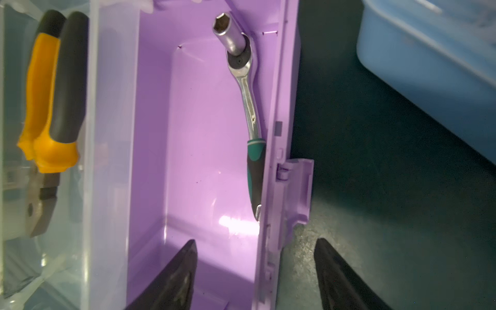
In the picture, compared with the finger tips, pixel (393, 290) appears lower.
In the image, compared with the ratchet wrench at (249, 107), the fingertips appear lower.
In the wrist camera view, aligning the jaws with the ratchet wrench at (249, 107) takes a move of 0.1cm left and 5.4cm up.
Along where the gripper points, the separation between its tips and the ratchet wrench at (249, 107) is 9.0cm.
